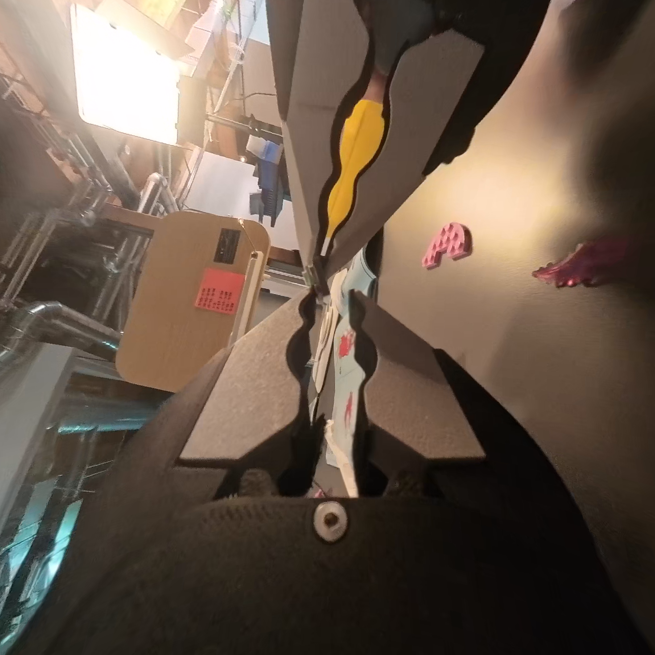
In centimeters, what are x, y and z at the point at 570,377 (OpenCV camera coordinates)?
(7.7, 1.6, 9.1)

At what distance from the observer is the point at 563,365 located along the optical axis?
0.094 meters

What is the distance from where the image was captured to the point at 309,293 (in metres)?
0.126

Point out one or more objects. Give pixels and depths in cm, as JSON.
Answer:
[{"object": "bright lamp panel", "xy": [126, 83], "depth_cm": 70.4}, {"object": "worktop", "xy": [475, 163], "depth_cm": 17.4}, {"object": "wooden board", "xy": [193, 294], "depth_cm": 55.1}, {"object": "light blue card", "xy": [344, 369], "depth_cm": 35.9}]

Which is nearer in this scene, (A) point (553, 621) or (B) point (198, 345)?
(A) point (553, 621)

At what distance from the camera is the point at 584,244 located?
0.089m

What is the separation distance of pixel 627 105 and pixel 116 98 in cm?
97.1

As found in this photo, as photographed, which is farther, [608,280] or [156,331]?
[156,331]

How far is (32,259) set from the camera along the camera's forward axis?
2.486 meters

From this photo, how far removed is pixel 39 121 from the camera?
226.0 centimetres

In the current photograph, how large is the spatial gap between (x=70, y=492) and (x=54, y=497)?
210 mm

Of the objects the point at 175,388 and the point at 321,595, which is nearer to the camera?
the point at 321,595

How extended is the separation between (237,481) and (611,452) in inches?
3.77

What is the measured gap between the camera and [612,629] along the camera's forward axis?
4.2cm

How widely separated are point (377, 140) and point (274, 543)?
44.6cm

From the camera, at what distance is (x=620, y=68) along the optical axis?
9.6 centimetres

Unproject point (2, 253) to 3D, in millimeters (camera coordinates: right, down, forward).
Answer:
(-2690, -620, 2482)

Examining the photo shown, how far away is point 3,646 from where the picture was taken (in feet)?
9.641
